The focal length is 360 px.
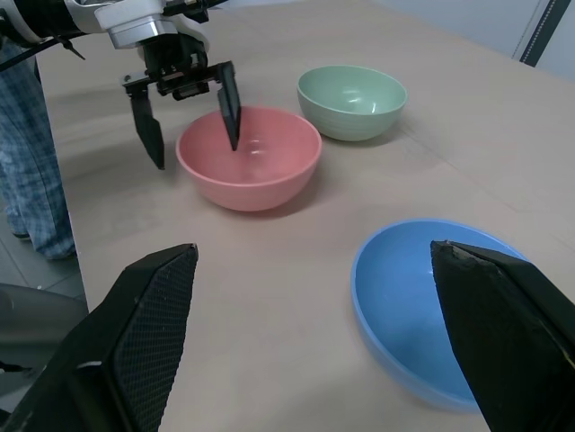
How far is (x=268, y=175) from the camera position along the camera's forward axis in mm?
365

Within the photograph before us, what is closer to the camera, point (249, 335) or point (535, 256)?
point (249, 335)

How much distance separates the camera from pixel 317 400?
21.5 centimetres

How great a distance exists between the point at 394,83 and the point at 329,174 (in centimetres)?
16.7

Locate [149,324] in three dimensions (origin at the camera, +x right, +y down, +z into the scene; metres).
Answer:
(-0.026, 0.021, 0.069)

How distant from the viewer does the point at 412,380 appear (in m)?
0.176

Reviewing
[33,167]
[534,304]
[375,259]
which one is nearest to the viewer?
[534,304]

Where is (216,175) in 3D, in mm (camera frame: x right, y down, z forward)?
(-63, -39, 347)

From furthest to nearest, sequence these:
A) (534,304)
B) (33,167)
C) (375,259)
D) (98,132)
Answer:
(33,167) > (98,132) > (375,259) > (534,304)

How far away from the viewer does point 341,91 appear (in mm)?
464

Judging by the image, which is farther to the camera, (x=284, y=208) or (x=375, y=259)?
(x=284, y=208)

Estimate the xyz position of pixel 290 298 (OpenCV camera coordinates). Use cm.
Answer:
(0.7, 6.2, 26.6)

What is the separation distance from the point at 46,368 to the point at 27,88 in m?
1.024

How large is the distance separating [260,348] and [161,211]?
16.2cm

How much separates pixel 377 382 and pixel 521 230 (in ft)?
0.720

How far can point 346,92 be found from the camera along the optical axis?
1.530ft

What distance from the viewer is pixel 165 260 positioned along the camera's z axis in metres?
0.082

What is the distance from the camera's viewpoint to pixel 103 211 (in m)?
0.325

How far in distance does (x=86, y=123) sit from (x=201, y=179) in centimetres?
24.1

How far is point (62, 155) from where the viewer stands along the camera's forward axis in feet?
1.261

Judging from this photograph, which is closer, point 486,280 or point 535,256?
point 486,280

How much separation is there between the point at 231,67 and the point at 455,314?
0.300 meters

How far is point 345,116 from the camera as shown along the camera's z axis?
373 mm
